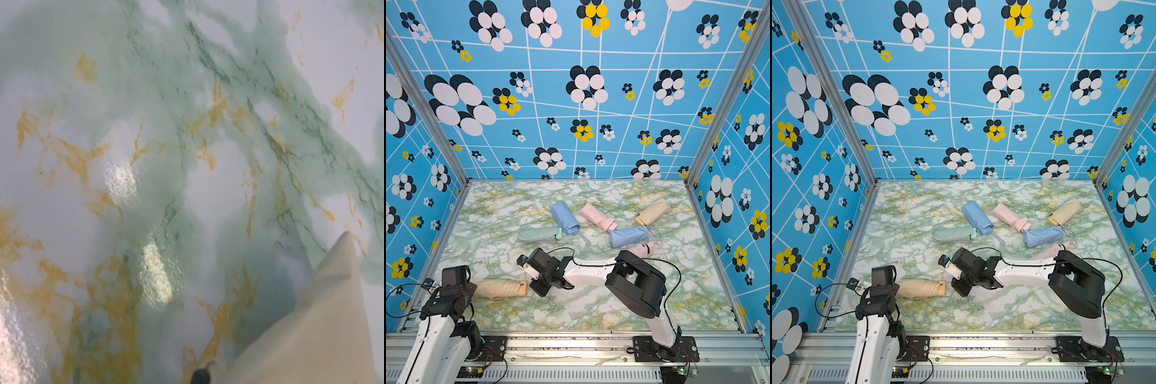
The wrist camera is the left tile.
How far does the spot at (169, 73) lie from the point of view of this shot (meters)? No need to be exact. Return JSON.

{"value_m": 0.14}

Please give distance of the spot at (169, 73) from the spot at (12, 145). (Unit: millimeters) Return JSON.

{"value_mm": 63}

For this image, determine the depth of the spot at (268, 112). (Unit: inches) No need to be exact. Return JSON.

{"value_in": 6}

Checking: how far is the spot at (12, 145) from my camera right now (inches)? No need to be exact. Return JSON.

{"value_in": 5}

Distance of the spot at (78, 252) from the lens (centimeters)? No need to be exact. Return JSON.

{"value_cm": 12}

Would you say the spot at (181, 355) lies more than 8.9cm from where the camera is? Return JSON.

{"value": true}

